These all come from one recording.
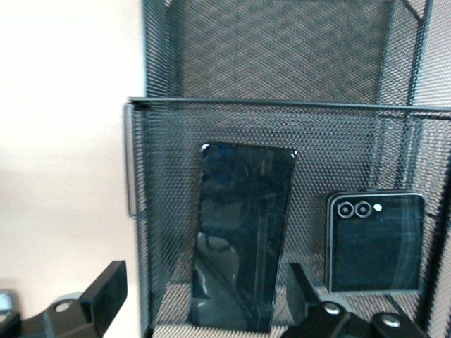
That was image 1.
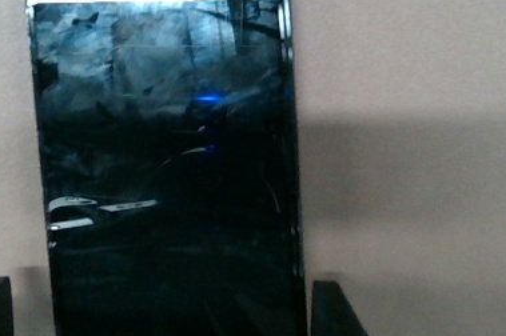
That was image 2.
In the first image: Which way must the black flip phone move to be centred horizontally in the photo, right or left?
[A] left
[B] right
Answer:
A
